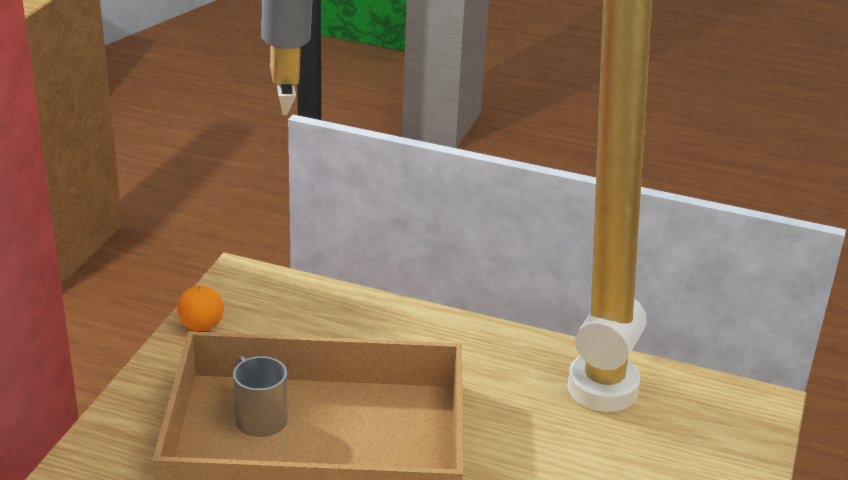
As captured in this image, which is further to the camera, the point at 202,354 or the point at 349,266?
the point at 349,266

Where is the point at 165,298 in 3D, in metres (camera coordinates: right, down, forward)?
(-0.692, 0.157, 3.571)

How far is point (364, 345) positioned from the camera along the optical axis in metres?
1.84

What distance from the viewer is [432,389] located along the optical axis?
187.6 cm

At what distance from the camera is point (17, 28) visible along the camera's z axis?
203.7cm

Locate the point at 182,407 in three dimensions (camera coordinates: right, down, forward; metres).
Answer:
(-0.323, 0.224, 1.784)

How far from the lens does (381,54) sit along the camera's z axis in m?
4.88

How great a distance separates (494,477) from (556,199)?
0.62 m

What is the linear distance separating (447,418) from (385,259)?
24.48 inches

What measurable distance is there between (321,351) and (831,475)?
1.70 m

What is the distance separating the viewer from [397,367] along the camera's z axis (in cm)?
186.5

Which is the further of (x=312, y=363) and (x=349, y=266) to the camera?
(x=349, y=266)

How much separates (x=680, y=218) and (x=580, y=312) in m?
0.27

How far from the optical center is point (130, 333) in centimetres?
343.8

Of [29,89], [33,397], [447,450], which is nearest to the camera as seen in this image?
[447,450]

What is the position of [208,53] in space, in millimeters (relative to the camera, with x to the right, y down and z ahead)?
(-780, -675, 4824)

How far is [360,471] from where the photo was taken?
1633 millimetres

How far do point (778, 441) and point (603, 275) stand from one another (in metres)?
0.34

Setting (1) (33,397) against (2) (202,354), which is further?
(1) (33,397)

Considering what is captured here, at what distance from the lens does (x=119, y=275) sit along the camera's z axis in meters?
3.65

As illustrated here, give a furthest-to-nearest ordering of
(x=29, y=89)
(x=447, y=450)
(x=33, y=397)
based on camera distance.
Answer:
(x=33, y=397) → (x=29, y=89) → (x=447, y=450)

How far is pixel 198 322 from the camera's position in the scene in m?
1.94

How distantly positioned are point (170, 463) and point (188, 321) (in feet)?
1.13
